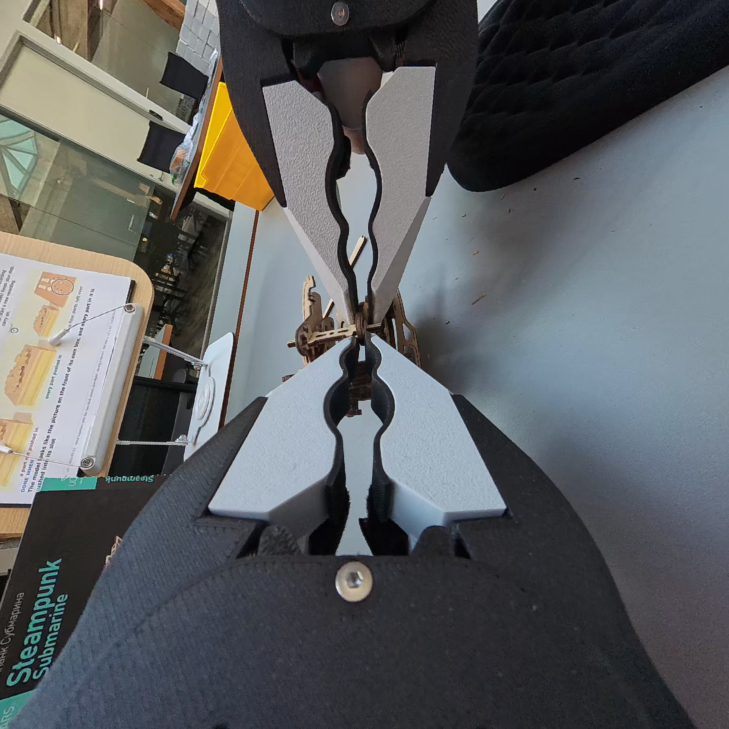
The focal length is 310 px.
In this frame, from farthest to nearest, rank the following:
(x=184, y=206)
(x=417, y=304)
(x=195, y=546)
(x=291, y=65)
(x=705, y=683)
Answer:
1. (x=184, y=206)
2. (x=417, y=304)
3. (x=291, y=65)
4. (x=705, y=683)
5. (x=195, y=546)

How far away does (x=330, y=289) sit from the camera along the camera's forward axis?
15.2 centimetres

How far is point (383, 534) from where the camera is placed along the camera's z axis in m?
0.184

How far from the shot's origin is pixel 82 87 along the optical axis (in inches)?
144.98

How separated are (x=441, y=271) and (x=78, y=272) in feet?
1.531

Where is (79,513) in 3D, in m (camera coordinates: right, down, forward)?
(-0.261, 0.137, 0.282)

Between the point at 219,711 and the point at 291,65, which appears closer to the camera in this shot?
the point at 219,711

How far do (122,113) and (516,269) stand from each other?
5.789m

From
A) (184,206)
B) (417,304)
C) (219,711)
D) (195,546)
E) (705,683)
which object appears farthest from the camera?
(184,206)

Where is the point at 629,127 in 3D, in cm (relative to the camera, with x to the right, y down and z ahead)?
(11.7, -10.4, 13.7)

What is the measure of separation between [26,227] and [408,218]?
499.6 centimetres

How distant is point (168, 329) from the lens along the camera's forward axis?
158.5cm

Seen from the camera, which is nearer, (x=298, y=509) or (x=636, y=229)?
(x=298, y=509)

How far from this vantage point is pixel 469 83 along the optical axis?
0.364 ft

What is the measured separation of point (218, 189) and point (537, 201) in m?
0.486

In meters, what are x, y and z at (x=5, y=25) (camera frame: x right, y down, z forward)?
(-3.757, -3.540, 3.256)

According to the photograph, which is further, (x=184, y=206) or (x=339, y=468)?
(x=184, y=206)

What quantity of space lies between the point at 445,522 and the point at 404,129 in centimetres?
13.3

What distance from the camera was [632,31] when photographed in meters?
0.127

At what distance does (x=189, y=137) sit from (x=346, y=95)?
113.76 inches

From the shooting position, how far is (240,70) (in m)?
0.114

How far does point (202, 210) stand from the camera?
4.448m

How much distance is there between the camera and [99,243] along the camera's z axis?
367.8cm
